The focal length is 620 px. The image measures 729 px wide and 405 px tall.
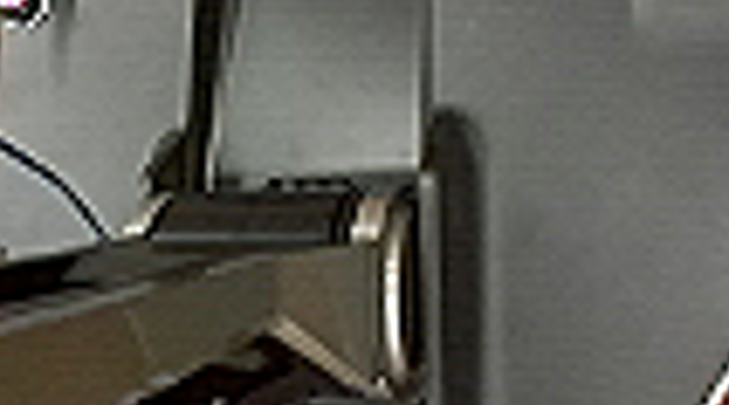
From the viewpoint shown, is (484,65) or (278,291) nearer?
(278,291)

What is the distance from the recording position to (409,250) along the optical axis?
348 mm

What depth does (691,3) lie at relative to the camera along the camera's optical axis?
38.5cm

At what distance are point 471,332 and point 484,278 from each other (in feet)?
0.115

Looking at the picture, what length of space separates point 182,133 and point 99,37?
12.3 cm

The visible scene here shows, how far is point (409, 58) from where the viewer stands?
459mm

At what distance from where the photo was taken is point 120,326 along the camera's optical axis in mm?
172

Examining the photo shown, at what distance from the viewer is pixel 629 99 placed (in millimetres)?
394

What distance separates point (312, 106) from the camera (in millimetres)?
476

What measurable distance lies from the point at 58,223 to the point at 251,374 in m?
0.312

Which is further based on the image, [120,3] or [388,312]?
[120,3]

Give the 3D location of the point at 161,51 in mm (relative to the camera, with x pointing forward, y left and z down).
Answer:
(488, 164, -122)

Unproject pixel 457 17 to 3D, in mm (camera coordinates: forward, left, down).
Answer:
(420, -63, -126)

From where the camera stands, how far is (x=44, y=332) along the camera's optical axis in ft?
0.489

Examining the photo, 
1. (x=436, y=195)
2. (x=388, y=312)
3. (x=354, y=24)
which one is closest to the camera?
(x=388, y=312)

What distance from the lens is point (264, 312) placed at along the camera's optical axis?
247 millimetres

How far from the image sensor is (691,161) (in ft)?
1.259

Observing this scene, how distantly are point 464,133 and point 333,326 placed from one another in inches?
6.84

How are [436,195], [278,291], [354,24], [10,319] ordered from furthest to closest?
[354,24], [436,195], [278,291], [10,319]

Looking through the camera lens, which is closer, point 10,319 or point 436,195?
point 10,319

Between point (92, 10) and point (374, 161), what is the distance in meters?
0.281

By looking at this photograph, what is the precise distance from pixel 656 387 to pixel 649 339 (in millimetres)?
27

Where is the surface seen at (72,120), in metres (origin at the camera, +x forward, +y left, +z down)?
(0.511, 0.247, -0.070)
